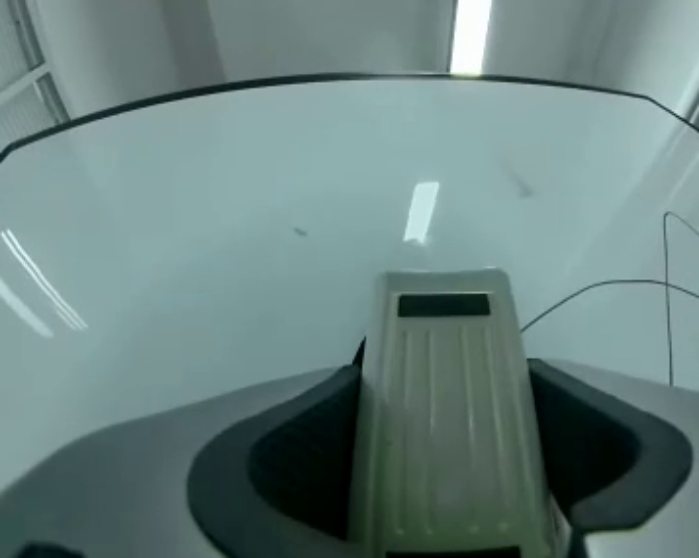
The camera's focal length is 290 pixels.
(1) From the camera, how far is the surface at (545,53)? (in cm) A rough figure will do.
Solution: 152
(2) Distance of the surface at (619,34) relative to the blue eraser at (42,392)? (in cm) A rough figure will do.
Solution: not in view
(3) Which is nearest the camera out of the surface at (445,423) and the surface at (457,288)?
Solution: surface at (445,423)
